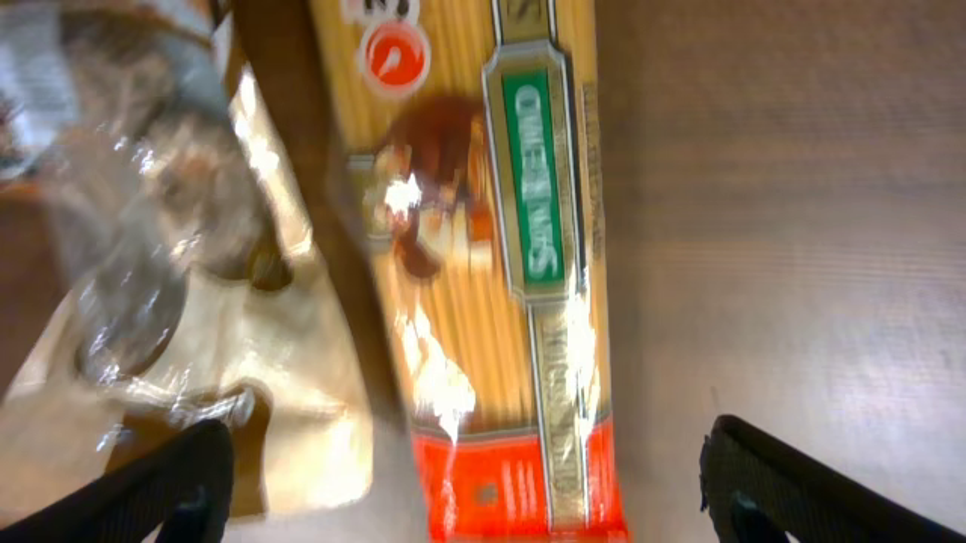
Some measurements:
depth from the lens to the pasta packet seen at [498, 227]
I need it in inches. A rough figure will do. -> About 6 in
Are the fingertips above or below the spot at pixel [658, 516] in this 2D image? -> Above
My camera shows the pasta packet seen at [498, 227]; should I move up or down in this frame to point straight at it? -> Up
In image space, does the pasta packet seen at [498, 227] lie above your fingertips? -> Yes
